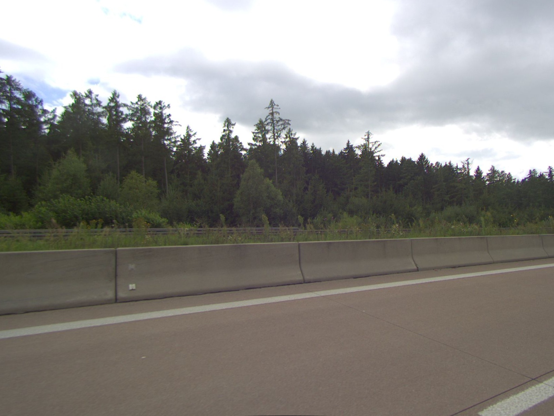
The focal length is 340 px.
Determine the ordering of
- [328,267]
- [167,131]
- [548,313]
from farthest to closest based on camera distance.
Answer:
1. [167,131]
2. [328,267]
3. [548,313]

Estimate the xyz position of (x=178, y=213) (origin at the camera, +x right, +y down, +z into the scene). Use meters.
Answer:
(-11.39, 0.61, 39.87)

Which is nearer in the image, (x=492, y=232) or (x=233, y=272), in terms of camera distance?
(x=233, y=272)

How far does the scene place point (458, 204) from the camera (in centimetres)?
6768

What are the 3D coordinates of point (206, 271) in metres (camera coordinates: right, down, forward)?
(-1.29, 1.11, 6.30)

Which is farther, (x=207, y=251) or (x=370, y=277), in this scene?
(x=370, y=277)

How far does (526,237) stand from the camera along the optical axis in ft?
38.9

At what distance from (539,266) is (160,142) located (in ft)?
242

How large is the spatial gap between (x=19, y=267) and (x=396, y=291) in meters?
6.07

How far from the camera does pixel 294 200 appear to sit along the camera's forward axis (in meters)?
50.2

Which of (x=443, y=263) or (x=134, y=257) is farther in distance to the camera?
(x=443, y=263)

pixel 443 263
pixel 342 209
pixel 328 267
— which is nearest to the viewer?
pixel 328 267

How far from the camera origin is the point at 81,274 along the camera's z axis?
5.32 metres

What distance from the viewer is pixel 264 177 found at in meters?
45.5

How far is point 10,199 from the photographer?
4902 cm

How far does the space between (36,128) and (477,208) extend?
9198 centimetres

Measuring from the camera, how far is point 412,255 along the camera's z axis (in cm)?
895

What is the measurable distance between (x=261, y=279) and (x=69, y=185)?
1385 inches

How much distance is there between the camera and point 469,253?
10.1 m

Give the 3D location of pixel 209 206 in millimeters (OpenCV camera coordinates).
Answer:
(-8574, -178, 43961)

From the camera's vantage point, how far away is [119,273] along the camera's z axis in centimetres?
559

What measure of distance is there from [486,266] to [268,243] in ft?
21.3

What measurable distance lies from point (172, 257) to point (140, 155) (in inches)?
2842
